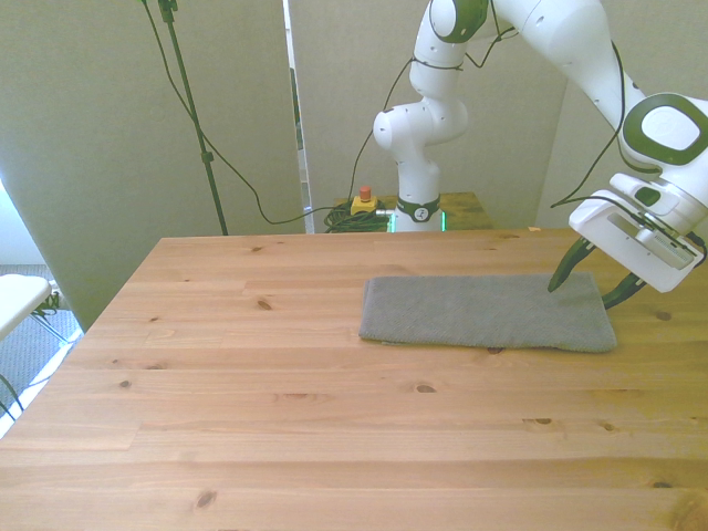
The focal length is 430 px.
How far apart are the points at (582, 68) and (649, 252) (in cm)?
31.9
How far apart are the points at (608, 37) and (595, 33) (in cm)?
3.7
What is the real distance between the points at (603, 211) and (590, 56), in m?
0.265
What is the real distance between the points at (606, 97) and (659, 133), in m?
0.168
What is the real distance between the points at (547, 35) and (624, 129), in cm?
19.1
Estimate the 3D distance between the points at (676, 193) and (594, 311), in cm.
21.5
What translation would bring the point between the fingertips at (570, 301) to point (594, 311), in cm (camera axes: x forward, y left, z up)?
-0.3, -3.9, -1.6
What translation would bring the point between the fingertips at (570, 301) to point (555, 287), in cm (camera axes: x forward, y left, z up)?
-2.0, 3.3, 2.5
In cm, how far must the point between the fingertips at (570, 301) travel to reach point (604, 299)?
5.3
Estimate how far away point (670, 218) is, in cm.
60.1
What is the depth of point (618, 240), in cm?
64.5
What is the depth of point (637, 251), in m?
0.649
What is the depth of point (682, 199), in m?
0.592
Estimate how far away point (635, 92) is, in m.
0.710
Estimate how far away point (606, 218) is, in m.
0.634
